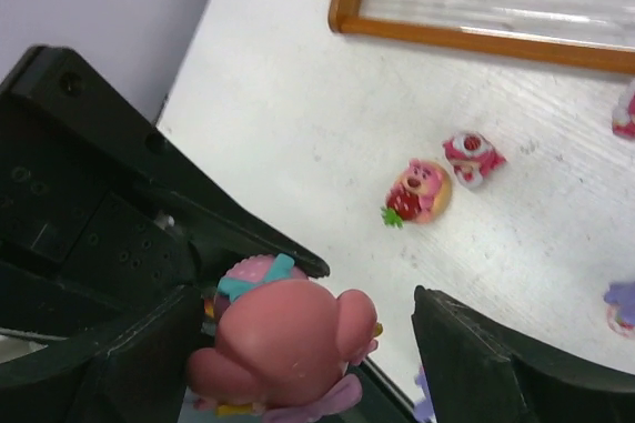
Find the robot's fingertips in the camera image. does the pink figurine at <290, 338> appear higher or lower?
Lower.
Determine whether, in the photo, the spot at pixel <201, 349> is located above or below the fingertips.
Below.
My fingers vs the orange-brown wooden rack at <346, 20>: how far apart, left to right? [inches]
1.7 right
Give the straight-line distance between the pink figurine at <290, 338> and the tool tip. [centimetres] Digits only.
3.3
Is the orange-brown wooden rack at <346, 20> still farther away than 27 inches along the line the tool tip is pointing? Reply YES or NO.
NO.
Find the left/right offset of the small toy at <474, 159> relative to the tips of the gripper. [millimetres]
140 right
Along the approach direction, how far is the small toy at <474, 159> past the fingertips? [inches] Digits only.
7.3
